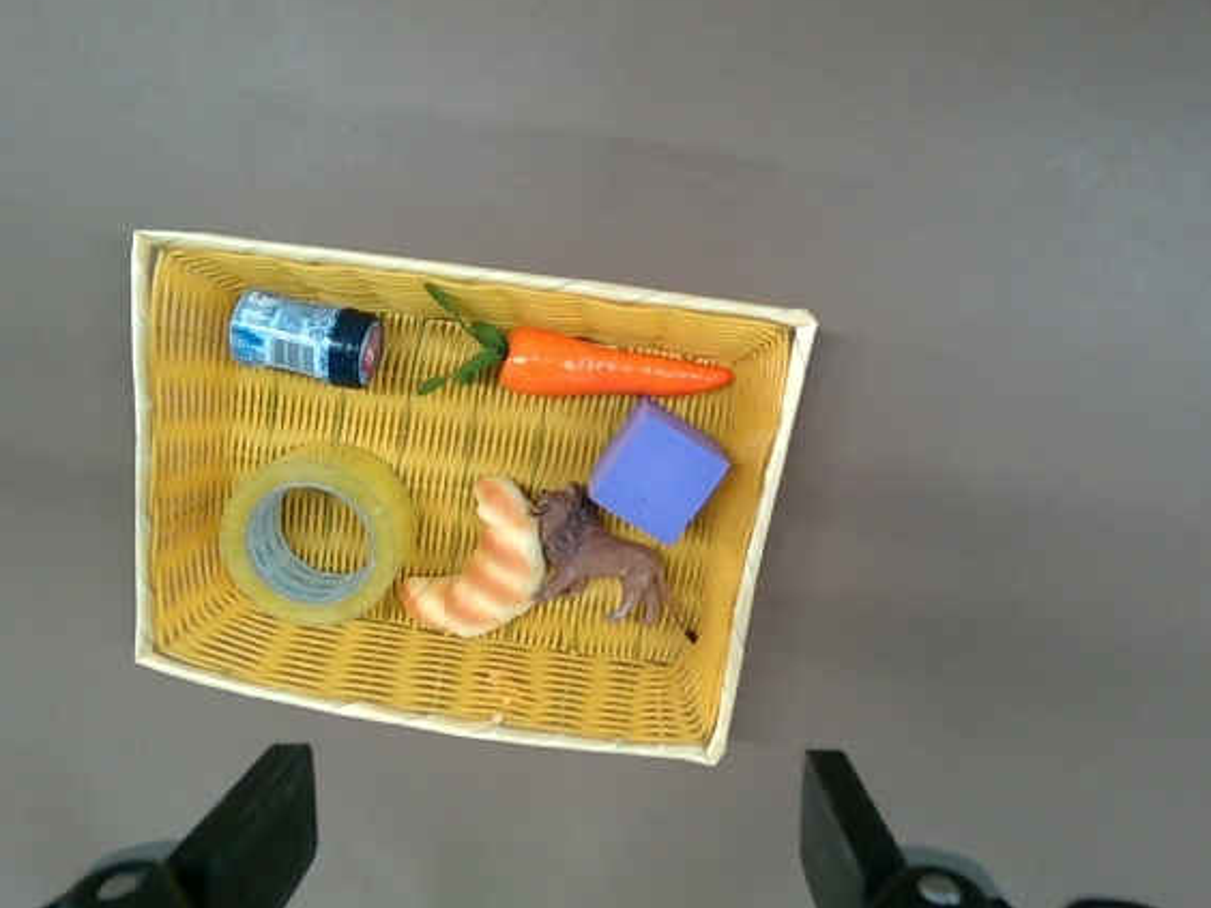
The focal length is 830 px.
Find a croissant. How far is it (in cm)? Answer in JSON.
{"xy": [475, 602], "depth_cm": 54.2}
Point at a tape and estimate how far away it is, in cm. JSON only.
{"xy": [303, 593], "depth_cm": 54.1}
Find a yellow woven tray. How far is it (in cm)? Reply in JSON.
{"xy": [570, 679], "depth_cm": 56.3}
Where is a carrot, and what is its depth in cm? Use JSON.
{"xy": [542, 361], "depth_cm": 50.2}
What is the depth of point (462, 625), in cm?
55.0
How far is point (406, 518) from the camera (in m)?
0.549
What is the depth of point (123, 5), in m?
0.498
